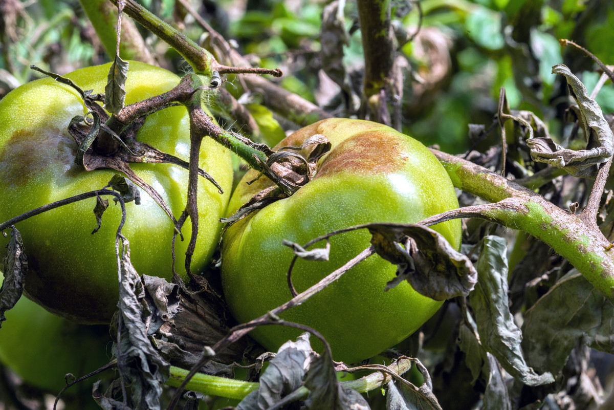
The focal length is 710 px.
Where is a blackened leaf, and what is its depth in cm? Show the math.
Pixel: (499, 313)
Opposite edges: (482, 240), (524, 383)
Apparent span = √((524 - 482)² + (383 - 240)²) = 149 px
Real span ≈ 4.8 cm
Depth = focal length · real span / apparent span = 710 · 4.8 / 149 = 22.9 cm
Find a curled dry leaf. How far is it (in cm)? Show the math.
Pixel: (423, 260)
Opposite edges: (366, 225), (472, 288)
Apparent span = √((472 - 366)² + (288 - 225)²) = 123 px
Real span ≈ 3.3 cm
Depth = focal length · real span / apparent span = 710 · 3.3 / 123 = 19.0 cm
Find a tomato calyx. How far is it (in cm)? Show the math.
Pixel: (119, 141)
Opposite edges: (30, 67), (222, 193)
Apparent span = √((222 - 30)² + (193 - 67)²) = 230 px
Real span ≈ 7.4 cm
Depth = focal length · real span / apparent span = 710 · 7.4 / 230 = 22.8 cm
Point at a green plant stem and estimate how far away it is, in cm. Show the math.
Pixel: (300, 394)
Opposite edges: (166, 383), (411, 366)
Apparent span = √((411 - 166)² + (383 - 366)²) = 246 px
Real span ≈ 7.1 cm
Depth = focal length · real span / apparent span = 710 · 7.1 / 246 = 20.5 cm
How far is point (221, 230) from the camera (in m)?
0.246
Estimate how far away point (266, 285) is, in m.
0.215
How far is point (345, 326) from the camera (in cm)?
21.2
